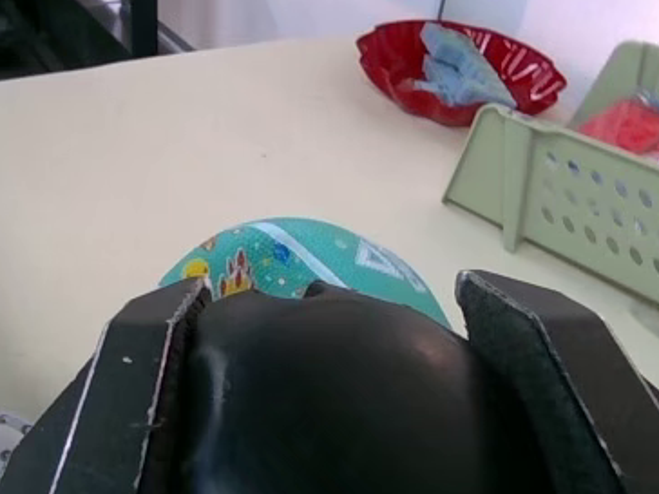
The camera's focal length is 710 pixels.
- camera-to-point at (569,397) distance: 6.7 centimeters
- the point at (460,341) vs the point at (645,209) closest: the point at (460,341)
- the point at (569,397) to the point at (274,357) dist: 2.8 centimeters
